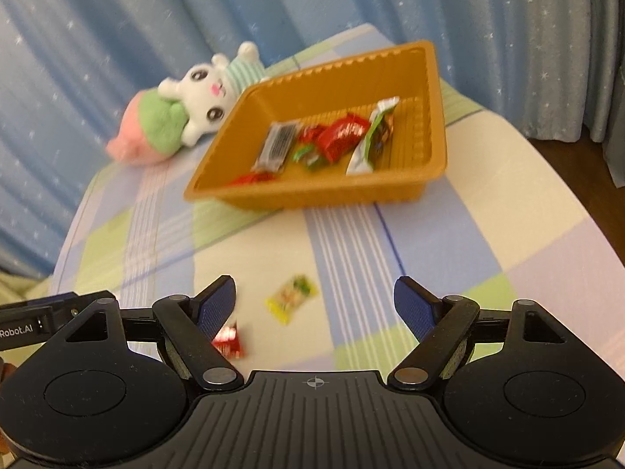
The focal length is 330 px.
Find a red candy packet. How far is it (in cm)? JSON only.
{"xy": [229, 342], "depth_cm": 27.1}
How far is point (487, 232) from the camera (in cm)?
24.8
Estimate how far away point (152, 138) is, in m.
0.50
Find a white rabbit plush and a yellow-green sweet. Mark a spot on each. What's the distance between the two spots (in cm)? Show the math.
White rabbit plush: at (207, 93), depth ≈ 49.5 cm
Yellow-green sweet: at (292, 297), depth ≈ 28.6 cm
Gap across the image ≈ 30.6 cm
Depth gap = 49.5 − 28.6 = 20.9 cm
Total distance = √(gap across the image² + depth gap²) = √(30.6² + 20.9²) = 37.1 cm
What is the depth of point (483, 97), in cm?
84.0
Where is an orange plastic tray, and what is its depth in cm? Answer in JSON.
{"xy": [429, 163], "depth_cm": 23.2}
